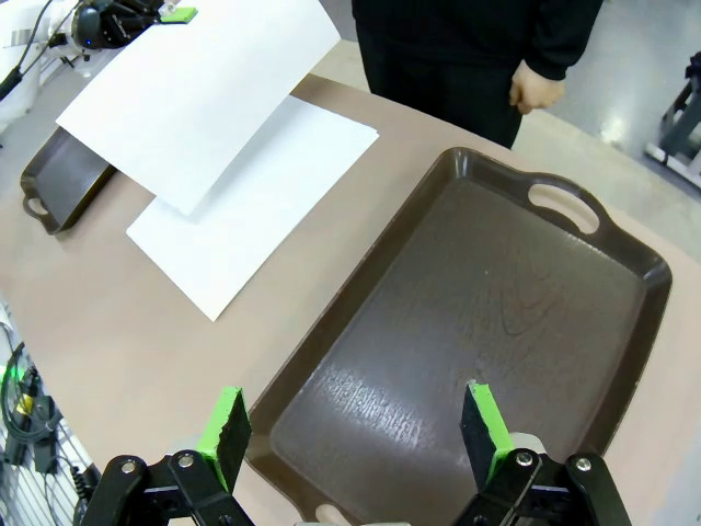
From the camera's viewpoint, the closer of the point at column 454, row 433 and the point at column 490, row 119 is the point at column 454, row 433.
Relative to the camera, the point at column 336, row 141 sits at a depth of 18.7 in.
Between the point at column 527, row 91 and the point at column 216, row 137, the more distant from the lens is the point at column 527, row 91.
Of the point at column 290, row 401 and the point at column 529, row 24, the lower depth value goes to the point at column 290, row 401.
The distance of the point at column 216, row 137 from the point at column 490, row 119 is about 21.2 in.
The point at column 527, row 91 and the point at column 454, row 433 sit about 21.2 in from each other.
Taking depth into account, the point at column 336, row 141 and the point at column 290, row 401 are 12.3 in apart.
